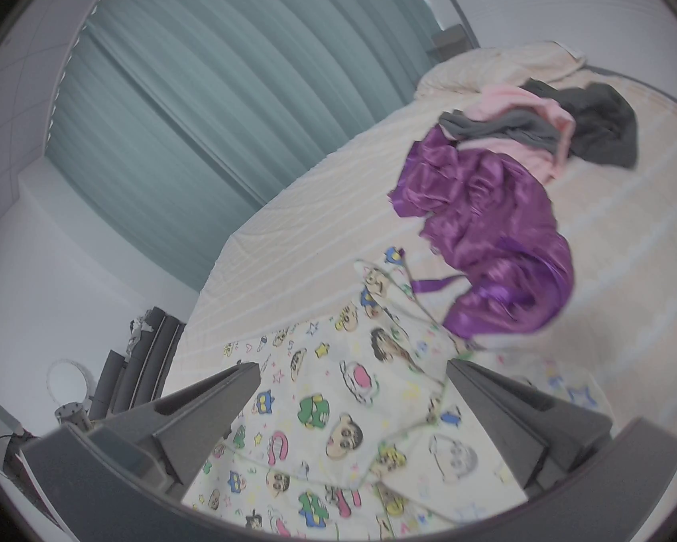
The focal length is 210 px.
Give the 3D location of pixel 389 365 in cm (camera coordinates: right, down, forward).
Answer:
(5.9, 11.1, 22.6)

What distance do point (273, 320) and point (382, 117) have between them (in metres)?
1.319

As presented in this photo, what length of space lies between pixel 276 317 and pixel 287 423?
0.725ft

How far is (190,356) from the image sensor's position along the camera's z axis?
2.114 feet

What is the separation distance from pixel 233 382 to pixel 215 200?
1.771m

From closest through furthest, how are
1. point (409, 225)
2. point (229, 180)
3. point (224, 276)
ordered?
point (409, 225)
point (224, 276)
point (229, 180)

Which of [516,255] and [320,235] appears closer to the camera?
[516,255]

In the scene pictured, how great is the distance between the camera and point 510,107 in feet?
0.550

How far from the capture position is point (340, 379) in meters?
0.256

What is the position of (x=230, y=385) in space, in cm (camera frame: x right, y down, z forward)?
(-4.1, 4.3, 6.7)

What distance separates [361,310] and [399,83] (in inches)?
57.46

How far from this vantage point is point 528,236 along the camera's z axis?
0.158 m

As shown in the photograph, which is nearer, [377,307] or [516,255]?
[516,255]

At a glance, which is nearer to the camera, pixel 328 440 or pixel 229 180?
pixel 328 440

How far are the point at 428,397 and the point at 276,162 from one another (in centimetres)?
150.1

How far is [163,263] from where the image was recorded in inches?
75.13

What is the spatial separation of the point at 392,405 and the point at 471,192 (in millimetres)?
269

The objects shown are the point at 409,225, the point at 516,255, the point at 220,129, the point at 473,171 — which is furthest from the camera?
the point at 220,129

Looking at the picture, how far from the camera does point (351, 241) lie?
42.1cm

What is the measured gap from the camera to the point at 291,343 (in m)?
0.353

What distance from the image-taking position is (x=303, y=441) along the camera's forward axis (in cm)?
22.7

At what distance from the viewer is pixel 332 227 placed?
0.505 metres

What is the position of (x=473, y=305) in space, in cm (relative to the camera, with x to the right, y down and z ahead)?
(12.6, 3.3, 16.9)
